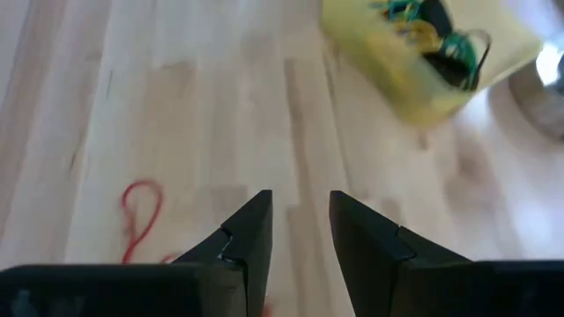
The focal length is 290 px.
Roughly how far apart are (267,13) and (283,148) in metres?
0.165

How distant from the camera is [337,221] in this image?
0.099 meters

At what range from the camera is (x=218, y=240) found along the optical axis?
0.066 metres

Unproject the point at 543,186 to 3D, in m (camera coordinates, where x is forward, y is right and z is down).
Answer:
(0.271, 0.251, 0.028)

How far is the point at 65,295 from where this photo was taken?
0.035m

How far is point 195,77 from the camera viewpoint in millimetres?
277

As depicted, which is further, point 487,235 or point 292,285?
point 487,235

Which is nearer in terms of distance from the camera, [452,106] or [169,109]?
[452,106]

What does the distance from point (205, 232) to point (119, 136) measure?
11.4 cm

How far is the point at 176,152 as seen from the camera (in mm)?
246

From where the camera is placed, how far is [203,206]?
231 mm

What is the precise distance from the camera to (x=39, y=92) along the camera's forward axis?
25.3cm

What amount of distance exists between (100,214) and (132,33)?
0.183 meters

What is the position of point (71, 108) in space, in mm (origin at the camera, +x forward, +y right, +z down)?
(251, -184, -42)

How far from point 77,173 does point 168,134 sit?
7.7 cm

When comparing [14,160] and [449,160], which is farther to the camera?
[449,160]

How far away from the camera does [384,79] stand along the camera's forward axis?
275 millimetres
